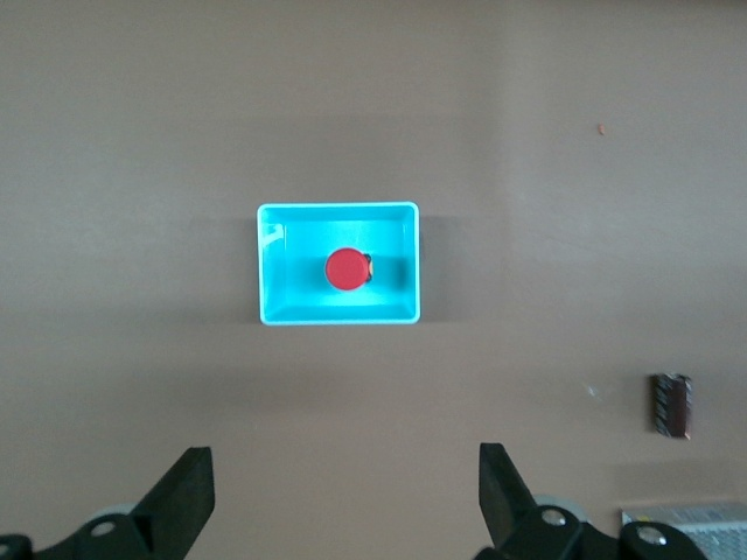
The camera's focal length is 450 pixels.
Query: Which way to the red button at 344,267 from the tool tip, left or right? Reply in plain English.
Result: Aligning the TCP with the red button at 344,267 requires a shift to the left.
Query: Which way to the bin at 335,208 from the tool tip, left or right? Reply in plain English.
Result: Aligning the TCP with the bin at 335,208 requires a shift to the left.
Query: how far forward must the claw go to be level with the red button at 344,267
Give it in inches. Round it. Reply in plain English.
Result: Ignoring sideways offset, the red button at 344,267 is ahead of the fingertips along the approach axis by 10 in.
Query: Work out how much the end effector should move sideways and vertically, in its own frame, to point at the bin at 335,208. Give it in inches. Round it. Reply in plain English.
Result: In the tool frame, pointing the fingers straight at the bin at 335,208 calls for a shift of 1 in left and 4 in up.
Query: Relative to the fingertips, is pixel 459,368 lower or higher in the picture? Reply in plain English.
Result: In the picture, pixel 459,368 appears higher than the fingertips.
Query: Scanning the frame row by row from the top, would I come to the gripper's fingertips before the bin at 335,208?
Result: No.
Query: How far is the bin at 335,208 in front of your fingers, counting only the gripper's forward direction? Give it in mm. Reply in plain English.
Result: In the pointing direction, the distance still to close between the jaws and the bin at 335,208 is 282 mm.
